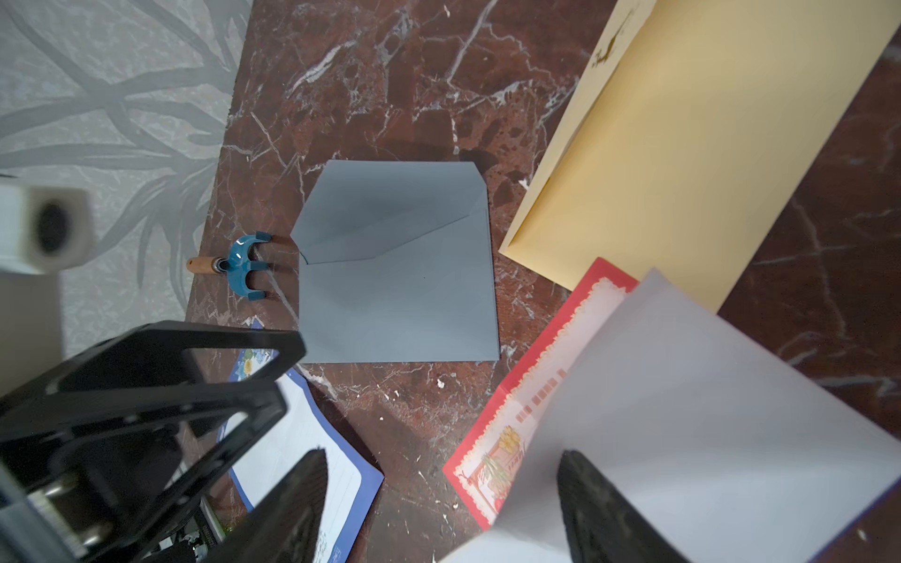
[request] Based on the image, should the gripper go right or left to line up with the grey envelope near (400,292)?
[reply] left
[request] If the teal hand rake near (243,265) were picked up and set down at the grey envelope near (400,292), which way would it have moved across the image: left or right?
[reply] right
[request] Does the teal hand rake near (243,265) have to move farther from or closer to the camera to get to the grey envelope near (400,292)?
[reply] closer
